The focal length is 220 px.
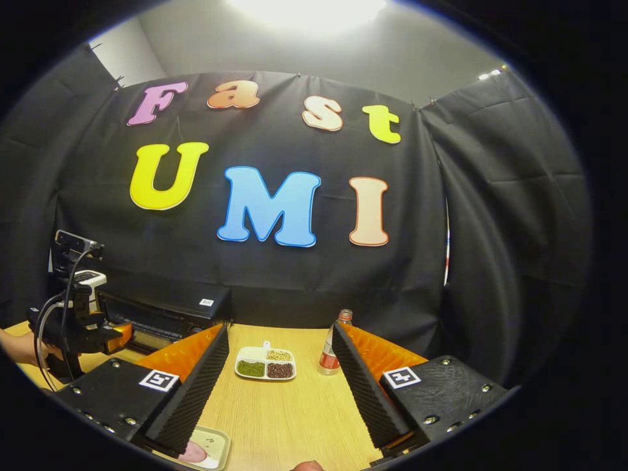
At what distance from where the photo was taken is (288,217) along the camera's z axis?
722 millimetres

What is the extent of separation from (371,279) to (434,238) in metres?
0.38

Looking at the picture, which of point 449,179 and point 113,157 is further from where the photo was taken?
point 449,179

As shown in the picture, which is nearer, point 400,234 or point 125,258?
point 125,258

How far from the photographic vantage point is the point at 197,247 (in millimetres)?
645

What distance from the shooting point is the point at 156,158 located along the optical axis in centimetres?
62.2

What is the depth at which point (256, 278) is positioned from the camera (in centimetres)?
68.5

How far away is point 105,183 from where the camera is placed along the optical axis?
53.3 centimetres

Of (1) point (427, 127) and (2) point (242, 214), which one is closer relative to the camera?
(2) point (242, 214)

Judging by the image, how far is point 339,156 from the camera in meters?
0.83

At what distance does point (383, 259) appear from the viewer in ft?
2.66

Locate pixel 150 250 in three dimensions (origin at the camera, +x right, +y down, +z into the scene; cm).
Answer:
(-59.0, 5.9, 59.8)

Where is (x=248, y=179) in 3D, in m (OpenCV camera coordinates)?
(-0.229, -0.230, 0.702)

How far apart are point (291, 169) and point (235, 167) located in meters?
0.21

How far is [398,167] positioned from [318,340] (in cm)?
89.5

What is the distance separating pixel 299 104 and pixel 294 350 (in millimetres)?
1146

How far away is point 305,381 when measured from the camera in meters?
0.40
